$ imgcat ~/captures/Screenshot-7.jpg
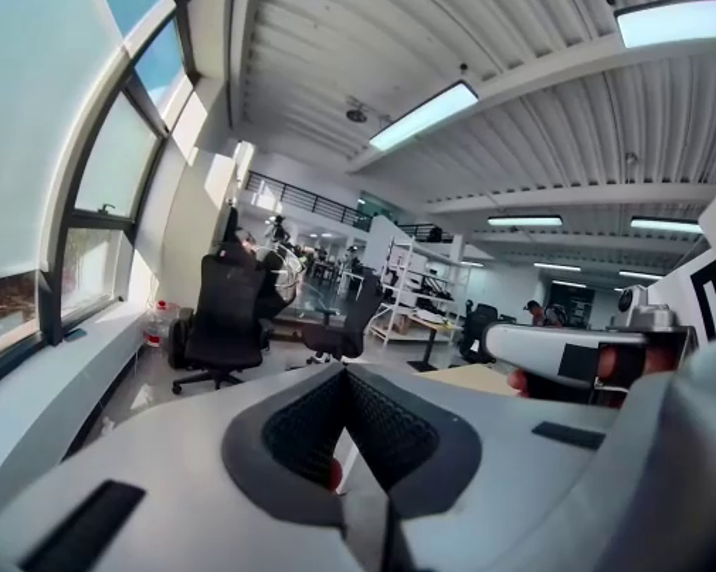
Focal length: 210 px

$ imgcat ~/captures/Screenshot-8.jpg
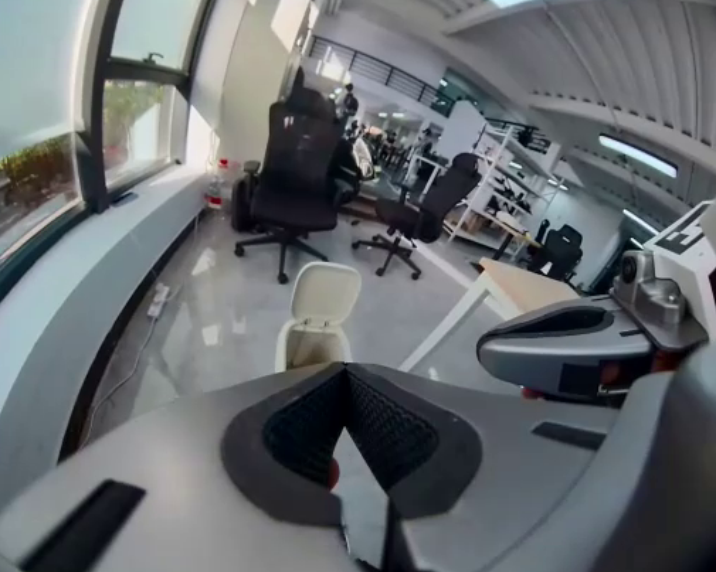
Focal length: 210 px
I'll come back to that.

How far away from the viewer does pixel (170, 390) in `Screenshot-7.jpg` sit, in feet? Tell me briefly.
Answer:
3.7 ft or so.
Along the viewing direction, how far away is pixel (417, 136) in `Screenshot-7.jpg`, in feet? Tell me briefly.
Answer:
Estimated at 5.7 ft.
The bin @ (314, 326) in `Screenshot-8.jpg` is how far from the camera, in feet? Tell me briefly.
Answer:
Roughly 2.2 ft.
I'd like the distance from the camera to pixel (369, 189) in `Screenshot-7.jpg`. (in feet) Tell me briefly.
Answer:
Looks like 10.6 ft.
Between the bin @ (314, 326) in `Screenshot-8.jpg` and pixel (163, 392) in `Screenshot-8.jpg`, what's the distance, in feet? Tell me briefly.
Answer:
Somewhere around 2.1 ft.
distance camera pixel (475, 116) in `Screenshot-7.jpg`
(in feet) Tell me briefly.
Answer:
4.9 ft, roughly.
